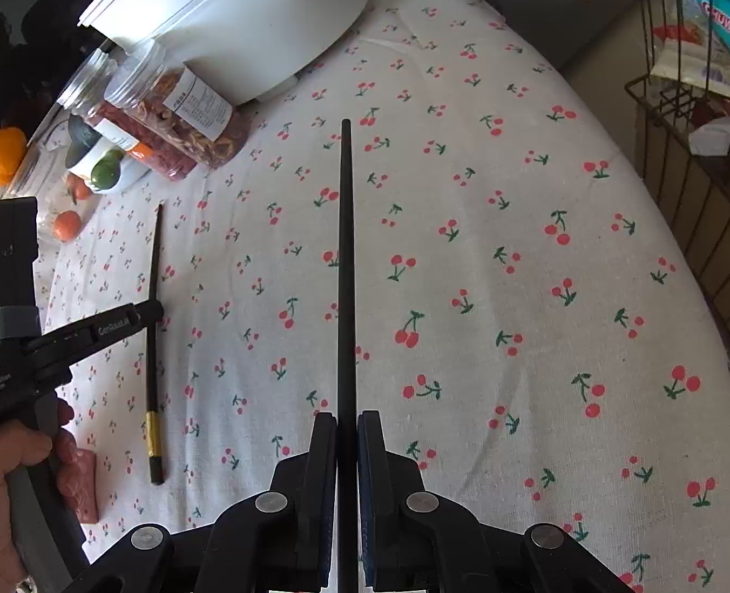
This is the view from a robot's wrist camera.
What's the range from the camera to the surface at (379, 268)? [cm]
20.9 centimetres

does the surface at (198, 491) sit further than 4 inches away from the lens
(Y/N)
Y

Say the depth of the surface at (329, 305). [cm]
21.5 centimetres

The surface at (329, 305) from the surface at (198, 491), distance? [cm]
14.1 centimetres

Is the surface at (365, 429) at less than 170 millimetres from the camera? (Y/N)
Y

